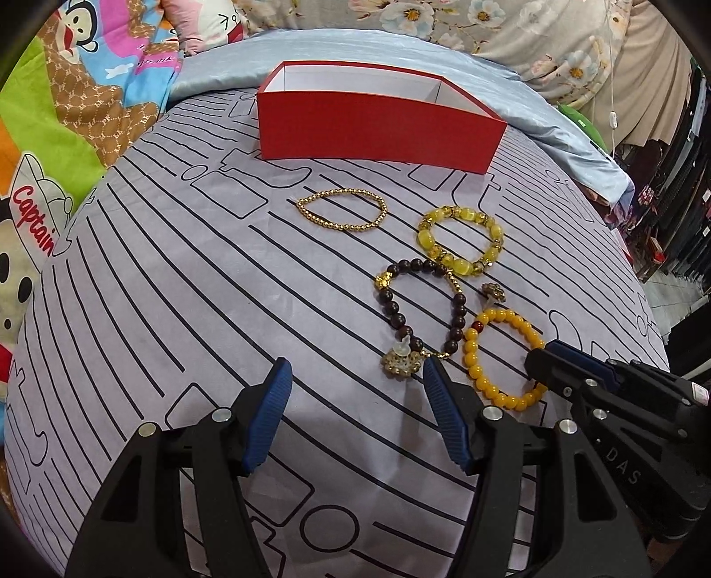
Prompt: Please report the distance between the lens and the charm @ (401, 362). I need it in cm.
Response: The distance from the camera to the charm @ (401, 362) is 12.9 centimetres.

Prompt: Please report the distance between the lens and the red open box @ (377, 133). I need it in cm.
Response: The distance from the camera to the red open box @ (377, 133) is 20.7 centimetres.

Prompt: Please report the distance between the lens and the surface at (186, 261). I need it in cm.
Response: The distance from the camera to the surface at (186, 261) is 15.0 centimetres.

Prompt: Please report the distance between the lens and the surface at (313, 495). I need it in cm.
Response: The distance from the camera to the surface at (313, 495) is 9.2 centimetres.

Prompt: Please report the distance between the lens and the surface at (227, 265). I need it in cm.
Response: The distance from the camera to the surface at (227, 265) is 15.3 centimetres.

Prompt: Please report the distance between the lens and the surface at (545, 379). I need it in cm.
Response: The distance from the camera to the surface at (545, 379) is 11.9 centimetres.

